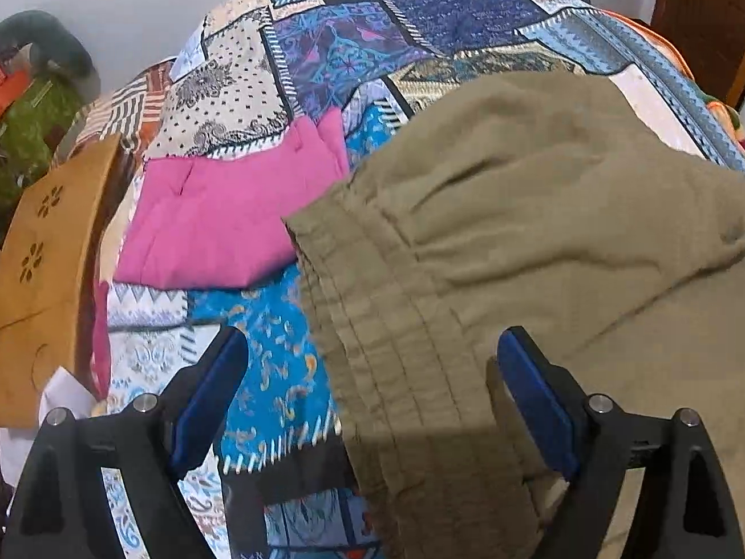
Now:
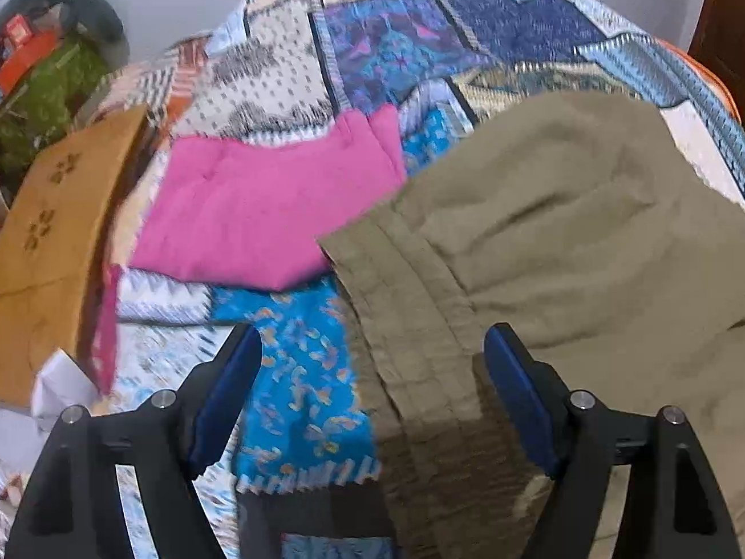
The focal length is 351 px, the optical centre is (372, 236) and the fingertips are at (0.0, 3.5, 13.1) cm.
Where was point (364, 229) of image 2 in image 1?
[322, 205]
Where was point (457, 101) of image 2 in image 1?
[392, 96]
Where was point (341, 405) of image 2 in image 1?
[297, 376]
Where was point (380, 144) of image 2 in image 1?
[326, 144]
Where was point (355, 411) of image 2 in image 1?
[309, 380]
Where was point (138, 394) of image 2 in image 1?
[131, 394]
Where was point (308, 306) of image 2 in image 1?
[273, 298]
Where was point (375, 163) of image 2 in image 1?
[323, 162]
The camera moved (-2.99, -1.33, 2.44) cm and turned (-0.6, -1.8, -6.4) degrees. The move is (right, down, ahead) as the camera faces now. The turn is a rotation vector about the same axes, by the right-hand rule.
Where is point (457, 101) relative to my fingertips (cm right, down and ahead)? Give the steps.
Match in image 1: (392, 96)
Lens distortion: too large to triangulate
Depth by eye: about 27.7 cm
Right of the camera: about 7.2 cm
Down from the camera: about -11.4 cm
Offset = (right, down, depth) - fingertips = (7.2, -11.4, 27.7) - (0.0, 3.5, 13.1) = (7.2, -14.9, 14.6) cm
Is that point where the fingertips would close? no
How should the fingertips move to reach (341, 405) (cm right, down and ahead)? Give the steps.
Match in image 1: (297, 376)
Lens distortion: too large to triangulate
Depth by eye: about 16.5 cm
Right of the camera: about -1.6 cm
Down from the camera: about 8.7 cm
Offset = (right, down, depth) - fingertips = (-1.6, 8.7, 16.5) - (0.0, 3.5, 13.1) = (-1.6, 5.2, 3.4) cm
Is that point where the fingertips would close? no
